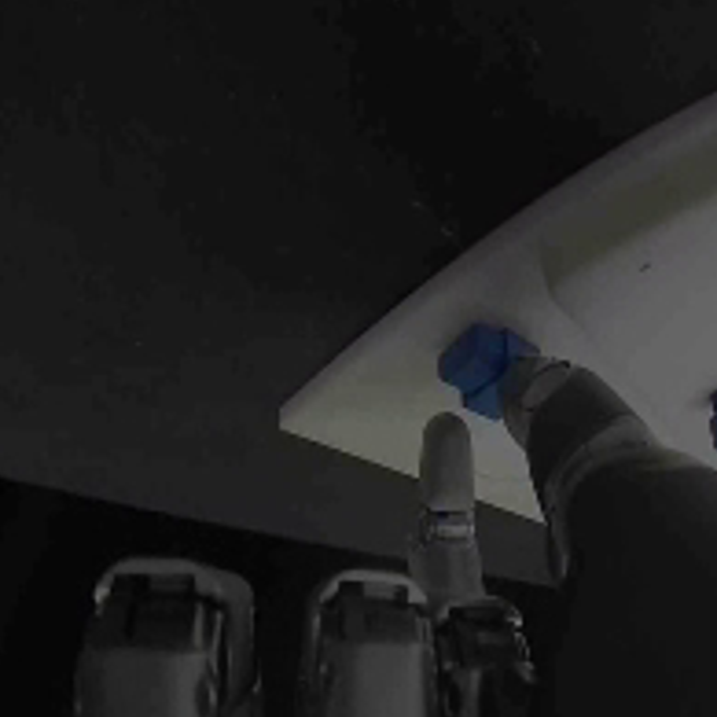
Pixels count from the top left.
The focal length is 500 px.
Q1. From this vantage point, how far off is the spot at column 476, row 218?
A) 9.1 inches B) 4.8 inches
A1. B

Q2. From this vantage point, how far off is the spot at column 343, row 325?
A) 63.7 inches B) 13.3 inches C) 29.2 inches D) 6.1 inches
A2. D

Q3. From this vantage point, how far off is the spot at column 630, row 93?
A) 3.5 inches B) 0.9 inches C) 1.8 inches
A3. A

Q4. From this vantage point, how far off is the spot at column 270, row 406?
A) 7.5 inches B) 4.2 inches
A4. A

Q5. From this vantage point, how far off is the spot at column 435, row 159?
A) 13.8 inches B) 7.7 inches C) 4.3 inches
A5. C

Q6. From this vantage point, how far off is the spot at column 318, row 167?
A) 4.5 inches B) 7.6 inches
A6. A

